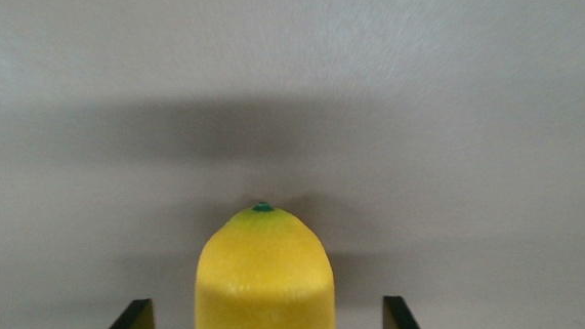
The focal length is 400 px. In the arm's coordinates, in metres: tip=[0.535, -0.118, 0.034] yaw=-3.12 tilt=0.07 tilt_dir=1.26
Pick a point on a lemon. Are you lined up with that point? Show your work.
Lemon: at (263, 292)
Where the gripper would land: (268, 305)
Gap right in the picture ≈ -0.001 m
Gap up in the picture ≈ 0.015 m
Picture right, in the arm's axes = (cos(yaw), sin(yaw)) = (cos(-3.12), sin(-3.12)) = (-1.000, -0.022)
Picture up, in the arm's axes = (-sin(yaw), cos(yaw)) = (0.022, -1.000)
Move = gap right * picture right + gap up * picture up = -0.001 * (-1.000, -0.022) + 0.015 * (0.022, -1.000) = (0.001, -0.015) m
Goal = tip + move = (0.535, -0.118) + (0.001, -0.015) = (0.536, -0.133) m
Length of the move = sqrt(0.001^2 + (-0.015)^2) = 0.015 m
Lined up (within 0.02 m)? 0.015 < 0.02, so yes
